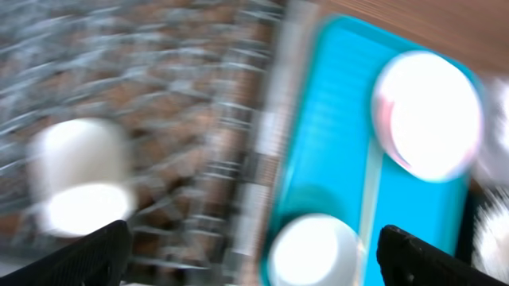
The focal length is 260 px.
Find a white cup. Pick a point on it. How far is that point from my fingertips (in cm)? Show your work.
Where the fingertips would meet: at (252, 235), depth ~ 9.5 cm
White cup: at (313, 254), depth ~ 35.8 cm
Forward = object depth - fingertip depth = 35.8 - 9.5 = 26.3 cm
Right of the fingertips ~ 8.2 cm
Down from the fingertips ~ 12.1 cm
Straight-line distance = sqrt(forward**2 + right**2 + down**2) = sqrt(26.3**2 + 8.2**2 + 12.1**2) = 30.1 cm
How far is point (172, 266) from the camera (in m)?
0.314
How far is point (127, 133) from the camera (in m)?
0.308
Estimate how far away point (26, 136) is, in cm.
27.5
